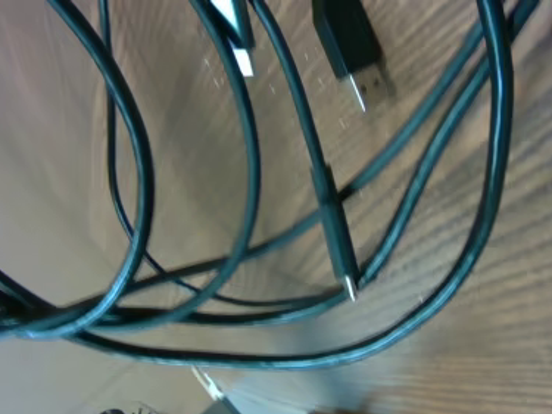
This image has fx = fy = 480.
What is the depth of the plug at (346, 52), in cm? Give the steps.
Real size ≈ 1.8 cm
Edges: (328, 60), (376, 40)
Size in pixels = sqrt((376 - 328)^2 + (60 - 40)^2) = 52 px
Distance from the camera = focal length * real size / size in pixels = 480 * 1.8 / 52 = 16.6 cm
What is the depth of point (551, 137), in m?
0.142
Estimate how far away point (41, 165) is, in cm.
73.0
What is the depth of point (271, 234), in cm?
31.5
